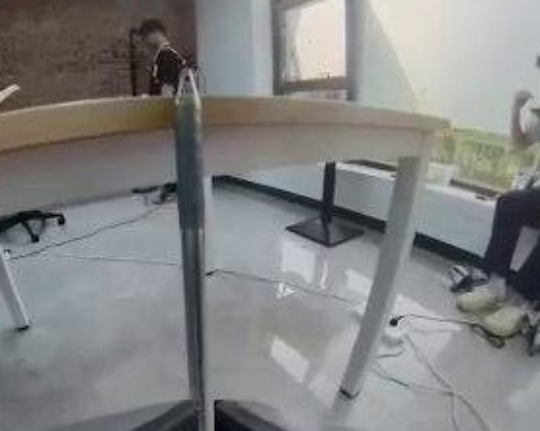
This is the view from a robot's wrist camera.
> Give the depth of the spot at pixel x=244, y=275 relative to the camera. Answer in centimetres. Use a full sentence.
The camera sees the spot at pixel x=244, y=275 at a depth of 128.1 centimetres.
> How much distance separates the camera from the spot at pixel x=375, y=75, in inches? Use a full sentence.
Relative to the camera, the spot at pixel x=375, y=75 sits at a depth of 80.6 inches.
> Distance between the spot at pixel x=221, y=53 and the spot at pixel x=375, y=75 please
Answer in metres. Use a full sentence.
The straight-line distance between the spot at pixel x=221, y=53 and the spot at pixel x=375, y=75 is 1.478 metres.
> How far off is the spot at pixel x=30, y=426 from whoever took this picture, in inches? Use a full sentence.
The distance from the camera to the spot at pixel x=30, y=426 is 17.8 inches.
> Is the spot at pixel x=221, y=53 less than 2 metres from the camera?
no
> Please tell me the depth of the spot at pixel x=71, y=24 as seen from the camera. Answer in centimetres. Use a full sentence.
The spot at pixel x=71, y=24 appears at a camera distance of 216.0 centimetres.
